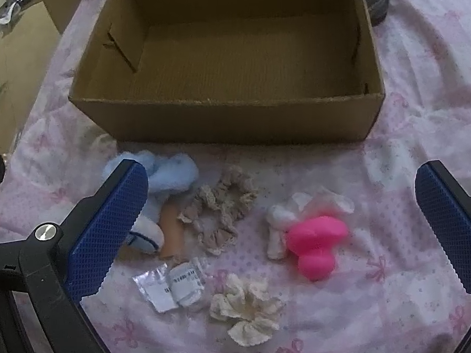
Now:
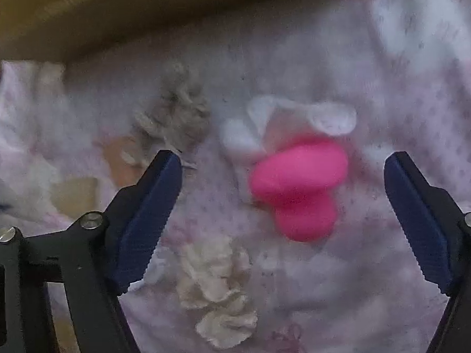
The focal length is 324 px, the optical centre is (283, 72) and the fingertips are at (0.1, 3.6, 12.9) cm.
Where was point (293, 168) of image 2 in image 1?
[322, 225]
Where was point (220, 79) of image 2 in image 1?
[265, 183]
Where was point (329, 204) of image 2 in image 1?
[333, 257]
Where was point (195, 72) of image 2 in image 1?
[251, 175]
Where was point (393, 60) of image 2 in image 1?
[374, 184]
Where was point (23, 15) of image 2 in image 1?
[107, 91]
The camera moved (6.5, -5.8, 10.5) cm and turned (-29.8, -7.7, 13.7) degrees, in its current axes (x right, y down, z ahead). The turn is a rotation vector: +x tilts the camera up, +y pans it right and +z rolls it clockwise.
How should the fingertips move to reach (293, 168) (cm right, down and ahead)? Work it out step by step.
Same point in image 1: (322, 225)
Lens distortion: too large to triangulate
Depth ≈ 12.3 cm
Right of the camera ≈ 0.4 cm
Down from the camera ≈ 3.8 cm
Offset = (right, down, depth) − fingertips = (0.4, 3.8, 12.3) − (0.1, 3.6, 12.9) = (0.3, 0.2, -0.6) cm
Is that point where the fingertips would close? yes
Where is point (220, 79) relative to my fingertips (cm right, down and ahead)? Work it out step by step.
Same point in image 1: (265, 183)
Lens distortion: small
Without the rotation = (265, 183) rotated by (29.8, 7.7, -13.7) degrees = (315, 7)
Parallax in x = 315 − 220 = 95 px
Pixels from centre = 315 − 283 = 32 px
Depth = (focal length × move right − pixels from centre × move ahead) / parallax = (324 × 6.5 − 32 × 10.5) / 95 = (2106 − 336) / 95 = 1770 / 95 = 18.6 cm
Right of the camera = (x − centre x) × depth / focal length = (220 − 283) × 18.6 / 324 = -3.6 cm
Down from the camera = (y − centre y) × depth / focal length = (79 − 72) × 18.6 / 324 = 0.4 cm
Offset = (right, down, depth) − fingertips = (-3.6, 0.4, 18.6) − (0.1, 3.6, 12.9) = (-3.7, -3.2, 5.7) cm
Is that point where the fingertips would close? no
